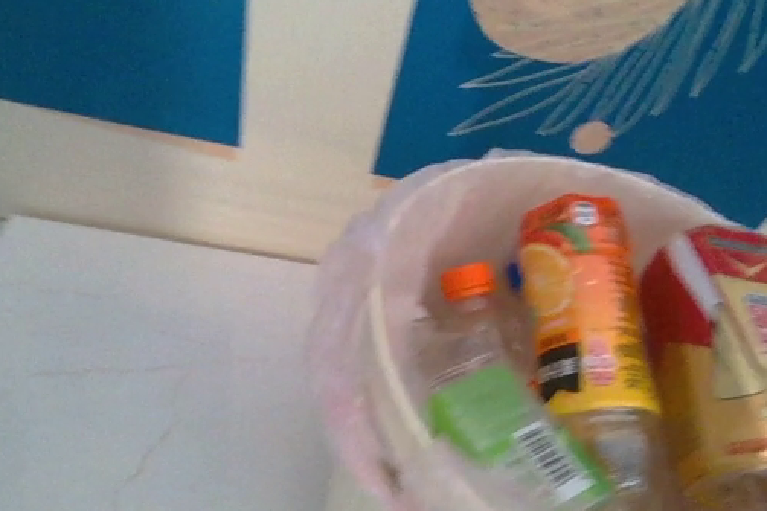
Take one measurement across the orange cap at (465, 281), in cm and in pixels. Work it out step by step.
Real size ≈ 3.0 cm
Opposite edges: (441, 286), (493, 276)
Apparent size = √((493 − 441)² + (286 − 276)²) = 53 px
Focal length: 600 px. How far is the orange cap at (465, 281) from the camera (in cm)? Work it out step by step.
Depth = focal length × real size ÷ apparent size = 600 × 3.0 ÷ 53 = 34.0 cm
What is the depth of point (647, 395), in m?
0.286
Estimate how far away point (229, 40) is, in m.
0.478
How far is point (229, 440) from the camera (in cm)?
51.1
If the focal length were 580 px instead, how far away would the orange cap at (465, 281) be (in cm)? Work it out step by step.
Depth = focal length × real size ÷ apparent size = 580 × 3.0 ÷ 53 = 32.8 cm
